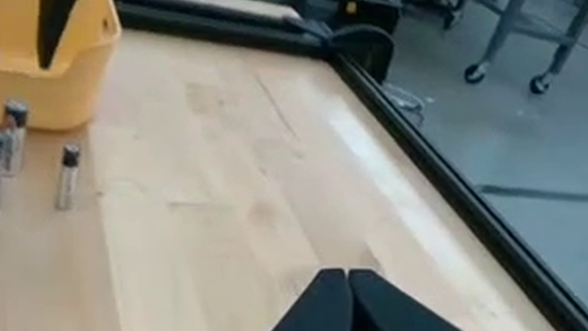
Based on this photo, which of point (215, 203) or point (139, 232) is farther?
point (215, 203)

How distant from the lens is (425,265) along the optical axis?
452 millimetres

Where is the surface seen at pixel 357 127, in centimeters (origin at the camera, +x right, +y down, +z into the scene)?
(6.1, -3.7, 61.8)

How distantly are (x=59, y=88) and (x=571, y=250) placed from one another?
6.904ft

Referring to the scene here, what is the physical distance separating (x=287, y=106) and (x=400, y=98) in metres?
2.305

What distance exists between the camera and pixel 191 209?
0.423 meters

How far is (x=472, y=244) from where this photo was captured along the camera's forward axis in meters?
0.496

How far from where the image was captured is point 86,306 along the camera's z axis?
322 millimetres

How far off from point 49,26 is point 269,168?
0.663 ft

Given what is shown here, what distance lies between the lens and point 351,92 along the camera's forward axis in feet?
2.272

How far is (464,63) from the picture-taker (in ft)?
12.053

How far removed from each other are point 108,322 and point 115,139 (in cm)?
18.3

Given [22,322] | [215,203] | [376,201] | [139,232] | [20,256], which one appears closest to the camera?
[22,322]

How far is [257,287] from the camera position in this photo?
377mm

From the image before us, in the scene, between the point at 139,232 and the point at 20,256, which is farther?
the point at 139,232

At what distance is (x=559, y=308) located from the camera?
43.7 centimetres

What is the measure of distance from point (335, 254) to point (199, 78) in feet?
0.837

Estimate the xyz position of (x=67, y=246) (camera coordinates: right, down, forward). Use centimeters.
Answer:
(-12.9, 4.6, 35.5)

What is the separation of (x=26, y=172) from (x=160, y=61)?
0.239 metres

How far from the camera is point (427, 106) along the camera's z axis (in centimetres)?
292.3

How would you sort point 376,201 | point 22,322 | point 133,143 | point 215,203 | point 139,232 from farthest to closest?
point 376,201 → point 133,143 → point 215,203 → point 139,232 → point 22,322

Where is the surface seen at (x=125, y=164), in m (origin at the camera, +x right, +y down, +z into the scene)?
(-0.119, 0.000, 0.445)
